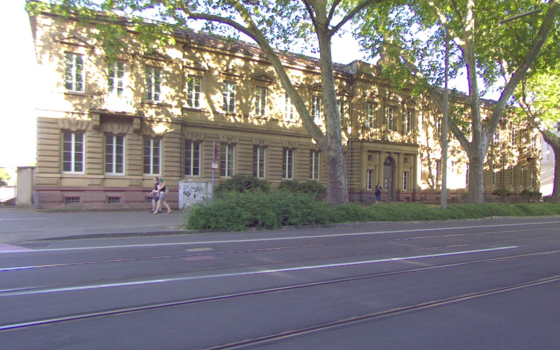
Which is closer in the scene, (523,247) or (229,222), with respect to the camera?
(523,247)

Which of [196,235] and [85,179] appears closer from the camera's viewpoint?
[196,235]

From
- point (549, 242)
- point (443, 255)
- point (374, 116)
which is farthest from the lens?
point (374, 116)

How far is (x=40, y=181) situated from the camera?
60.7 feet

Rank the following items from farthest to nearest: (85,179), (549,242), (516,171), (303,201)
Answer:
(516,171)
(85,179)
(303,201)
(549,242)

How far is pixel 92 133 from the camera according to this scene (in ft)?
65.0

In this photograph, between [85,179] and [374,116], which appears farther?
[374,116]

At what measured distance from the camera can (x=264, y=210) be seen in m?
13.2

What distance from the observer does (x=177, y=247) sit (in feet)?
26.4

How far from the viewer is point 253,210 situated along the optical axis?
1305 cm

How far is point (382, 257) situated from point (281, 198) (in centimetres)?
669

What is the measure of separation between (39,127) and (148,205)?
706 centimetres

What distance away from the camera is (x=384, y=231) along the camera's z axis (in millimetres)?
12193

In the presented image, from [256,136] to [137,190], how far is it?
911cm

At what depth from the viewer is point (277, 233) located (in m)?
11.1

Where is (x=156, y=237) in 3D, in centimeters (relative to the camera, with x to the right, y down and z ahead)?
(-338, 164, 967)

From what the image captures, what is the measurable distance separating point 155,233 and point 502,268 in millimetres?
8759

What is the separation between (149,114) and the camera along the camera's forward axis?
70.7ft

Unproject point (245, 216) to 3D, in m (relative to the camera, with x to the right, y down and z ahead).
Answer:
(-1.23, 1.43, 12.73)

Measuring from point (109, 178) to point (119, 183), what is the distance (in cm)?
59

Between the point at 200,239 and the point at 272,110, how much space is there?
18370mm

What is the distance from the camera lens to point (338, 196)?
621 inches

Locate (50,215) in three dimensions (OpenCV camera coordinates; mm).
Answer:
(-9435, 1587, 14303)
